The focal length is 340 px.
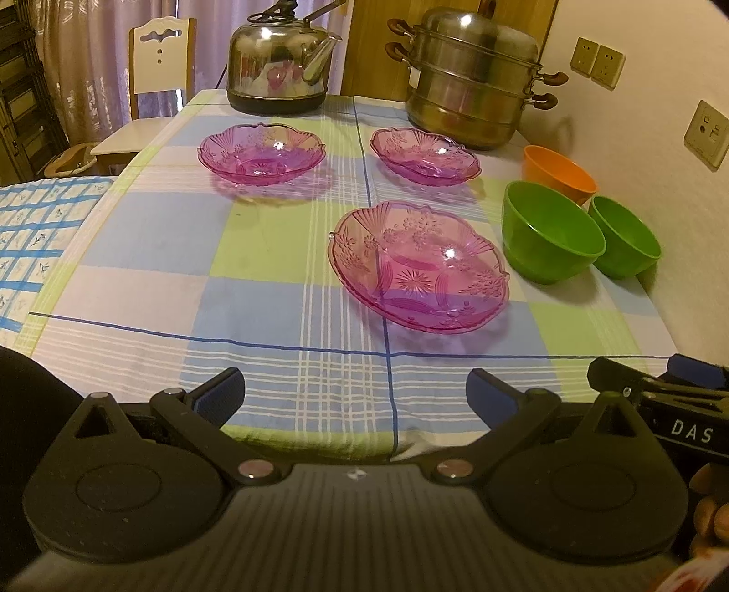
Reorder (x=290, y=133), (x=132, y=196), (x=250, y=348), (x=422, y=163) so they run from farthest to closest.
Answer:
(x=422, y=163) > (x=290, y=133) > (x=132, y=196) > (x=250, y=348)

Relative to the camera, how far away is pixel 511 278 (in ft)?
1.263

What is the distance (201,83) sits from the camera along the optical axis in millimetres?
1382

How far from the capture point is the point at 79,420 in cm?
6.4

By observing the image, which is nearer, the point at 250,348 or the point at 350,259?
the point at 250,348

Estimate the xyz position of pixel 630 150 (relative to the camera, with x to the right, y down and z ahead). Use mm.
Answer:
(518, -260, 443)

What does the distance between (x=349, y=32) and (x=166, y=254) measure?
2.246 ft

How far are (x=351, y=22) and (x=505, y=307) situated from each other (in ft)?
2.394

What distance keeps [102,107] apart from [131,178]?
5.574 feet

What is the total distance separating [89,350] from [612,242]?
2.103 ft

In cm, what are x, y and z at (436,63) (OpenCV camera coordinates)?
(15.6, -43.1, 53.7)

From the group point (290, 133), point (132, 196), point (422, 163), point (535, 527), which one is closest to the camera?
point (535, 527)

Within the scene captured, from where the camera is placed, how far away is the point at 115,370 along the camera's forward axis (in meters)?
0.236

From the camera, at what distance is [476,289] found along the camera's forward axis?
33.9 cm

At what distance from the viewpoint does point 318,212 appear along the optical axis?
42.3 centimetres

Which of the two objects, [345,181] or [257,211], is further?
[345,181]

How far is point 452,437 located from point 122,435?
0.806ft

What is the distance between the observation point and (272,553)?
3.8cm

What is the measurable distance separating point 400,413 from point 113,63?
207.8 cm

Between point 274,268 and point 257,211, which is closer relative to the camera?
point 274,268

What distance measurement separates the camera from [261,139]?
1.643ft

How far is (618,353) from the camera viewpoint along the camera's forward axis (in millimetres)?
326

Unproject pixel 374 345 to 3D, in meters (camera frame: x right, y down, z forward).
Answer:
(0.017, 0.051, 0.300)
